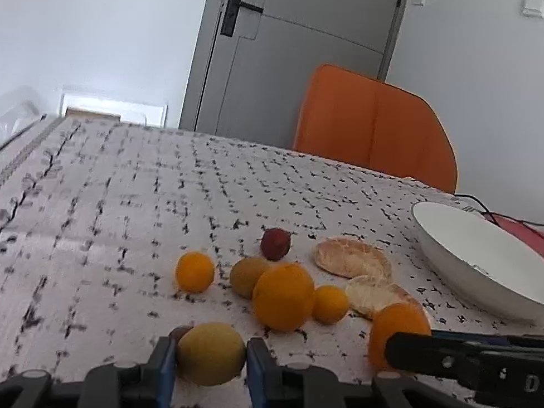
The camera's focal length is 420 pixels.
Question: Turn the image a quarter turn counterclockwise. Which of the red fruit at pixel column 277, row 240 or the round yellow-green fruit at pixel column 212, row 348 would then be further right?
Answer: the round yellow-green fruit

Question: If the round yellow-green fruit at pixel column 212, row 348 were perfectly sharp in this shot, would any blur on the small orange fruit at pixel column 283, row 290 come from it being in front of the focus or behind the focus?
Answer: behind the focus

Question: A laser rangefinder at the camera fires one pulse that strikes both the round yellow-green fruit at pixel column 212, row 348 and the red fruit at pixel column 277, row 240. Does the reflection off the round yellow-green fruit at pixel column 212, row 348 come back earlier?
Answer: yes

